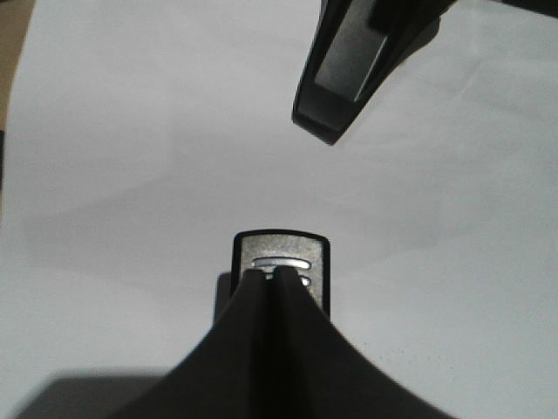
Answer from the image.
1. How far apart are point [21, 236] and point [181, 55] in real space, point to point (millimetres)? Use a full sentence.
Measured point to point, point [21, 236] and point [181, 55] are 136 millimeters apart.
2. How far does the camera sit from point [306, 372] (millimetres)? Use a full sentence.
Point [306, 372] sits 71 millimeters from the camera.
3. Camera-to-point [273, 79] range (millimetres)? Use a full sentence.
The depth of point [273, 79] is 264 millimeters.
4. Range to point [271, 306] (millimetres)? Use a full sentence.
Point [271, 306] is at a depth of 99 millimeters.
